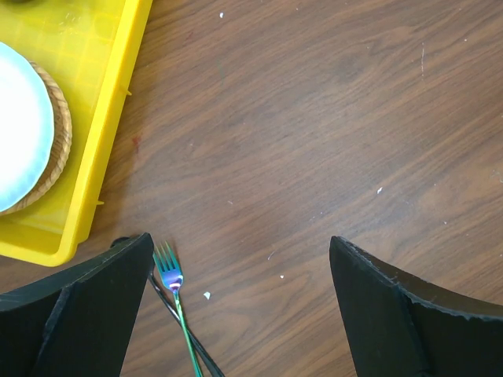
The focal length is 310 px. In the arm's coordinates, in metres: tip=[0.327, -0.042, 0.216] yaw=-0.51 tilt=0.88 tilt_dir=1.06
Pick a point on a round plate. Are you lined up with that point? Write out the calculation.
Round plate: at (27, 117)
Going straight down, the gripper lands at: (246, 219)
Offset right in the picture ≈ -0.214 m
Offset up in the picture ≈ 0.102 m
Picture right, in the arm's axes = (cos(yaw), sin(yaw)) = (cos(-0.51), sin(-0.51)) = (0.873, -0.488)
Picture up, in the arm's axes = (-sin(yaw), cos(yaw)) = (0.488, 0.873)
Move = offset right × picture right + offset up × picture up = -0.214 × (0.873, -0.488) + 0.102 × (0.488, 0.873) = (-0.137, 0.193) m
Goal = tip + move = (0.327, -0.042) + (-0.137, 0.193) = (0.190, 0.151) m
Distance to move = √((-0.137)² + 0.193²) = 0.237 m
Lined up (within 0.02 m)? 0.237 ≥ 0.02, so no
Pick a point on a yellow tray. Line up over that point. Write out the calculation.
Yellow tray: at (84, 41)
Going straight down, the gripper lands at: (246, 219)
Offset right in the picture ≈ -0.185 m
Offset up in the picture ≈ 0.201 m
Picture right, in the arm's axes = (cos(yaw), sin(yaw)) = (cos(-0.51), sin(-0.51)) = (0.873, -0.488)
Picture up, in the arm's axes = (-sin(yaw), cos(yaw)) = (0.488, 0.873)
Move = offset right × picture right + offset up × picture up = -0.185 × (0.873, -0.488) + 0.201 × (0.488, 0.873) = (-0.063, 0.266) m
Goal = tip + move = (0.327, -0.042) + (-0.063, 0.266) = (0.264, 0.224) m
Distance to move = √((-0.063)² + 0.266²) = 0.273 m
Lined up already (within 0.02 m)? 0.273 ≥ 0.02, so no
